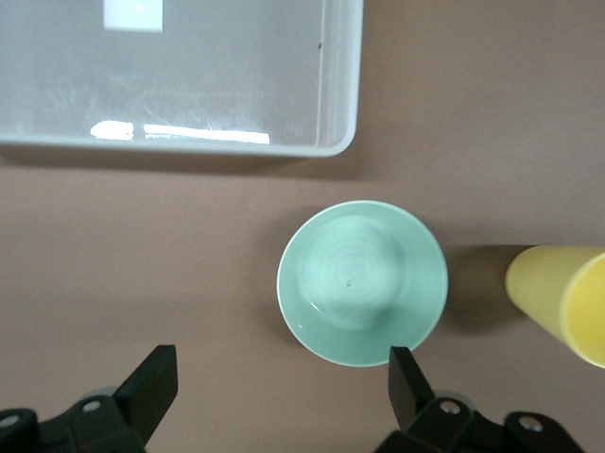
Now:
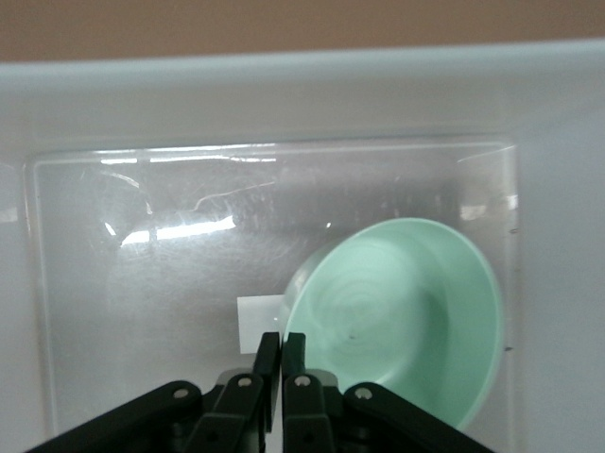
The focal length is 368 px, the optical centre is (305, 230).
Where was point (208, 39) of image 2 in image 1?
out of view
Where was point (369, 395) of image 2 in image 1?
on the gripper
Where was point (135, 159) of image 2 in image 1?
out of view
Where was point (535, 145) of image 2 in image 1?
out of view
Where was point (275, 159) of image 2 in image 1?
out of view
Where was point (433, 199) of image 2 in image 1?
out of view
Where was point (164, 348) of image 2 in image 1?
[42, 17]
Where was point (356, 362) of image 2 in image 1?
[196, 46]
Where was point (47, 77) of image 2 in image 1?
out of view
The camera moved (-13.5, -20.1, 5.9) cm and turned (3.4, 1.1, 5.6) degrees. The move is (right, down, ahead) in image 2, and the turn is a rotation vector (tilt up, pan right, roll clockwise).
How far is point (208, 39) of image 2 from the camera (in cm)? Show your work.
In image 1: out of view, so can't triangulate
Depth by eye ≈ 22.3 cm
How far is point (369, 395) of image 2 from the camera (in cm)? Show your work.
In image 1: it moves with the camera, so can't triangulate
Depth by eye ≈ 10.8 cm
